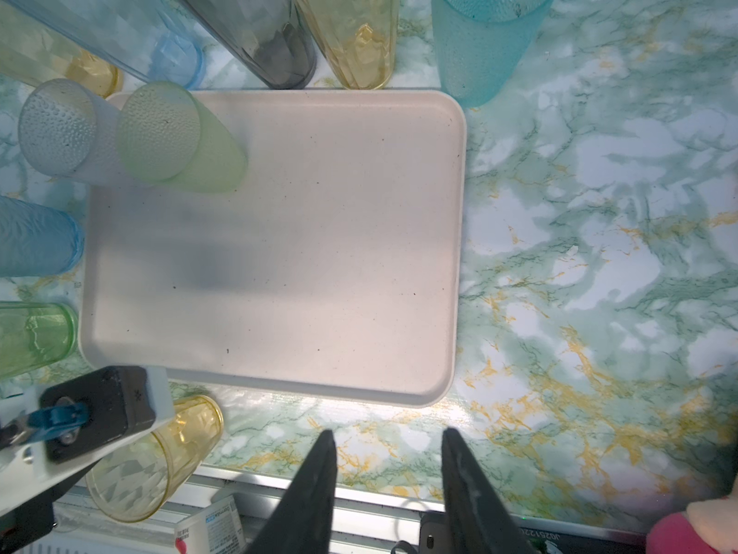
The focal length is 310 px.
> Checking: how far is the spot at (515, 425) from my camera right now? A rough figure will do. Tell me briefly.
Seen from the camera, the spot at (515, 425) lies at a depth of 11 inches.
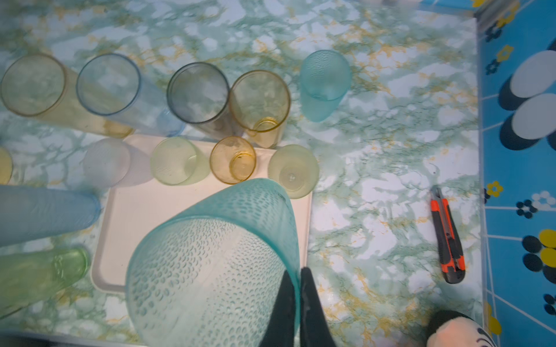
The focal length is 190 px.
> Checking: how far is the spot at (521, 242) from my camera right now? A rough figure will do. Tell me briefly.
Seen from the camera, the spot at (521, 242) lies at a depth of 14 inches.
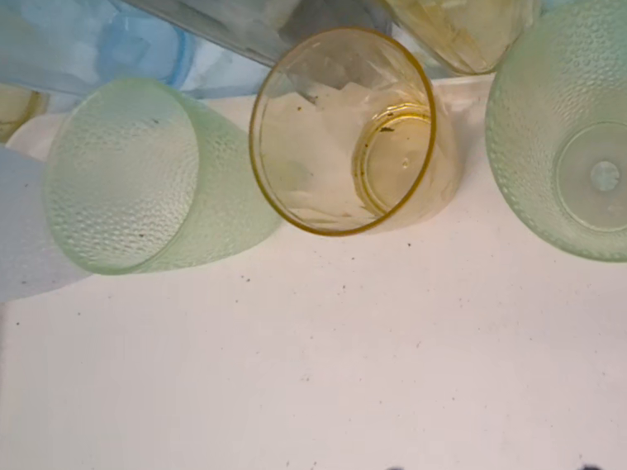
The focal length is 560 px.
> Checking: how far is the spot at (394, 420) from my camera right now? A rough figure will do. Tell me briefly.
Seen from the camera, the spot at (394, 420) lies at a depth of 11 inches.
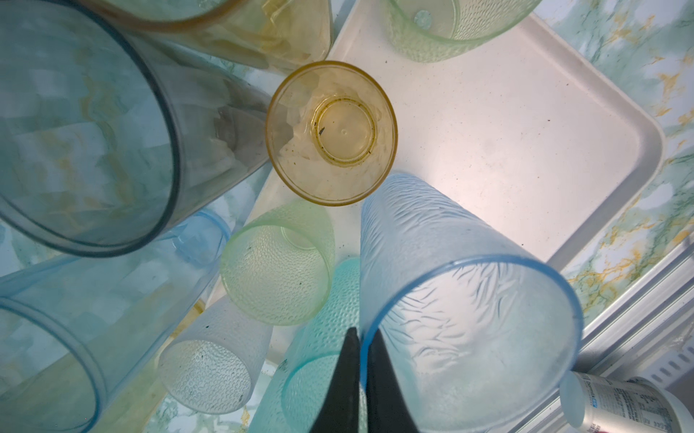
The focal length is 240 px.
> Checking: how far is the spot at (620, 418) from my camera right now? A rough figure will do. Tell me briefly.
Seen from the camera, the spot at (620, 418) lies at a depth of 9 inches.
